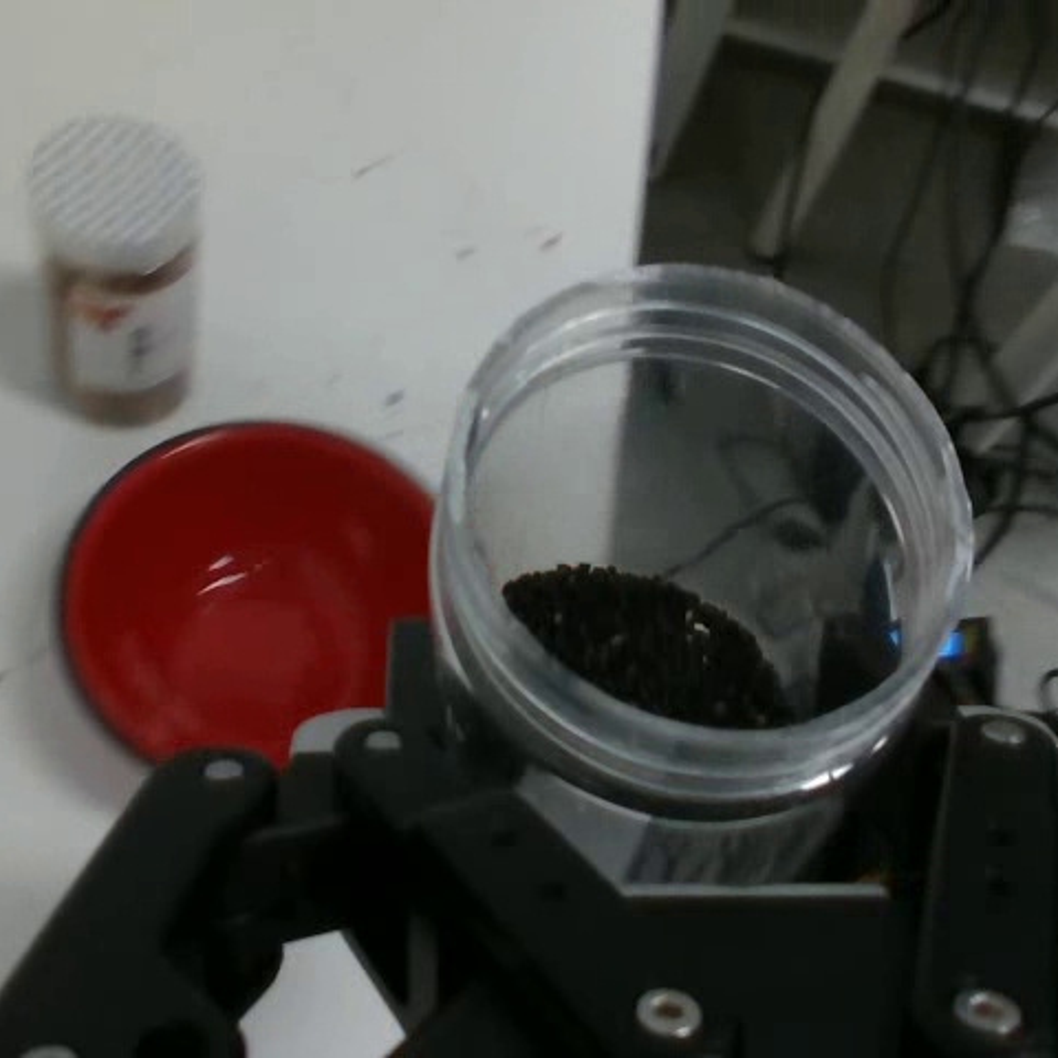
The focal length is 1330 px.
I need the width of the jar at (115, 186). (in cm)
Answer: I'd put it at 5.5 cm.
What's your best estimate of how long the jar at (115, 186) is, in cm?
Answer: I'd say 12.8 cm.
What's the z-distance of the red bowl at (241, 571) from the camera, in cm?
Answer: Estimated at 54.5 cm.
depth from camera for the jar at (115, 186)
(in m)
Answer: The camera is 0.494 m from the jar at (115, 186).
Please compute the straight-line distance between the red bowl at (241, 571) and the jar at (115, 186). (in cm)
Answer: I'd say 15.8 cm.
